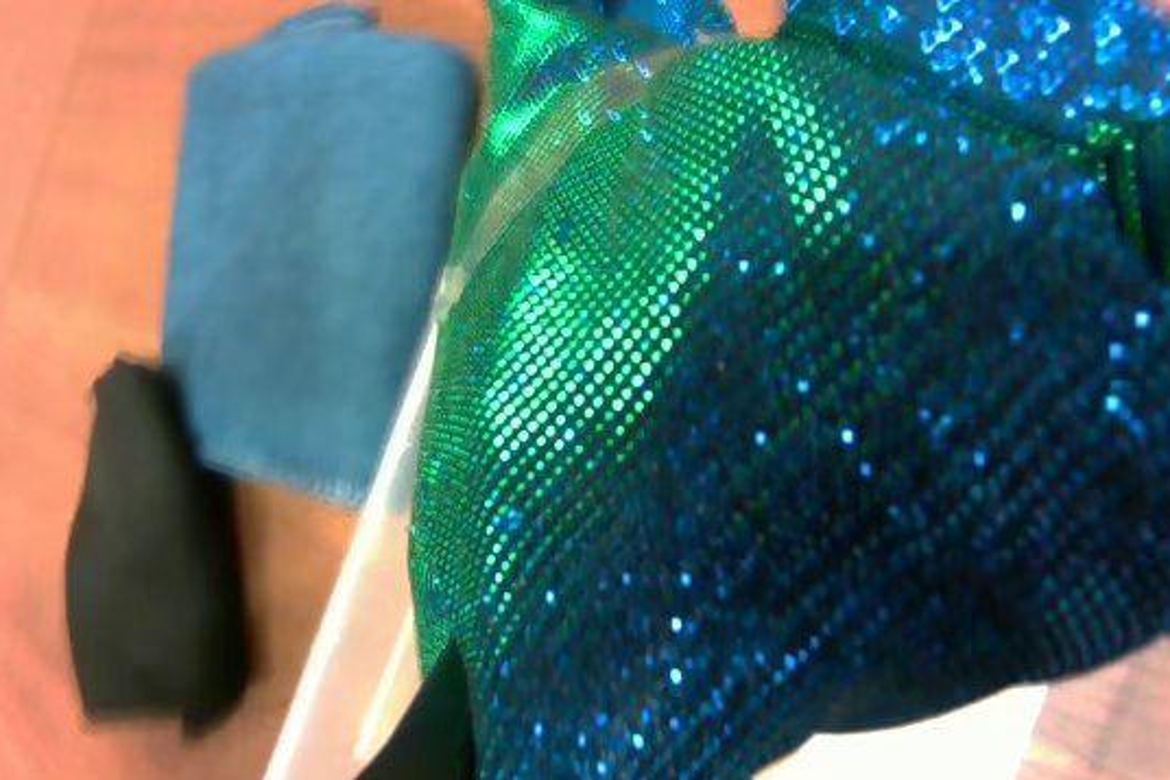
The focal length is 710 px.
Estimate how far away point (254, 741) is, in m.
0.461
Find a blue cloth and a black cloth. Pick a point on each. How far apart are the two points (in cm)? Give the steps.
Blue cloth: pixel (330, 108), depth: about 42.4 cm
Black cloth: pixel (156, 623), depth: about 46.0 cm
Offset in the image plane: about 34.6 cm
Depth offset = 46.0 - 42.4 = 3.6 cm
Straight-line distance = sqrt(offset in the image plane^2 + depth offset^2) = sqrt(34.6^2 + 3.6^2) = 34.8 cm
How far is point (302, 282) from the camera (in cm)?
41.8
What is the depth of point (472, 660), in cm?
7.4
